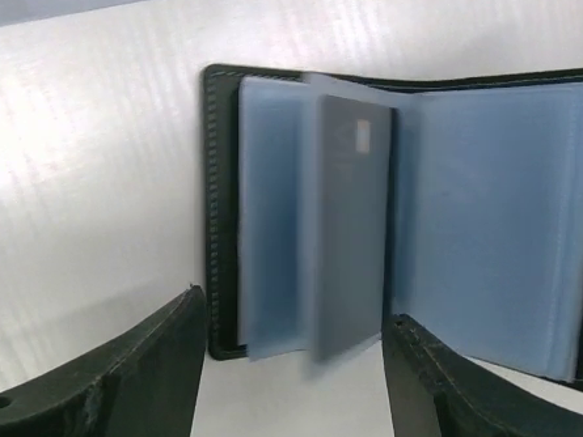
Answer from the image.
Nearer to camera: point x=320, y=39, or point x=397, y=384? point x=397, y=384
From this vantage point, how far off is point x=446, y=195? roughly 183 mm
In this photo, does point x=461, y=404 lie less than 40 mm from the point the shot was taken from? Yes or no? no
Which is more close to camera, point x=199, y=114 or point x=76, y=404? point x=76, y=404
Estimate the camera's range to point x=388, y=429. roughly 217 mm
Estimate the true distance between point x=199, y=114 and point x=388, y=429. roughly 152 mm
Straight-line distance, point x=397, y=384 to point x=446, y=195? roughly 84 mm
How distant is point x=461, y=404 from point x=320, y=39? roughly 146 mm
